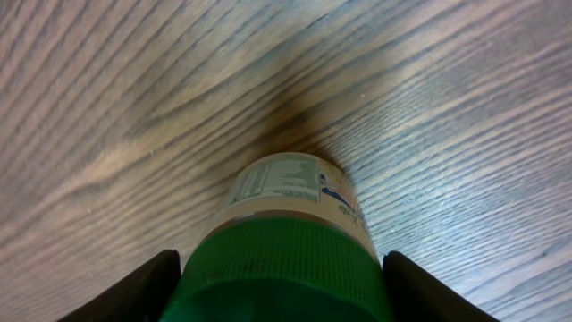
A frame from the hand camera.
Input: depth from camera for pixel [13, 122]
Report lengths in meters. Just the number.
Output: 0.15
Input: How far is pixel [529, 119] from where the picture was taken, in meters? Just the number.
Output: 0.12
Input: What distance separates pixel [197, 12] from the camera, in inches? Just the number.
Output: 5
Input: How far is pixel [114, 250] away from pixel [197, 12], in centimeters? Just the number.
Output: 14
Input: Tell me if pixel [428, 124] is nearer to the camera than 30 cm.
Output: Yep.
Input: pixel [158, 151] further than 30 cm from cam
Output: Nope.
